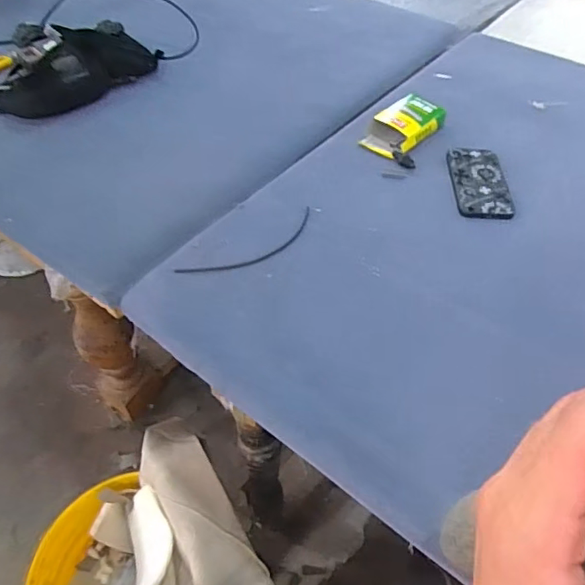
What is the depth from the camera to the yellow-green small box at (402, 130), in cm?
88.8
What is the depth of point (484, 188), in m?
0.81
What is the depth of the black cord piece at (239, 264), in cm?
74.3
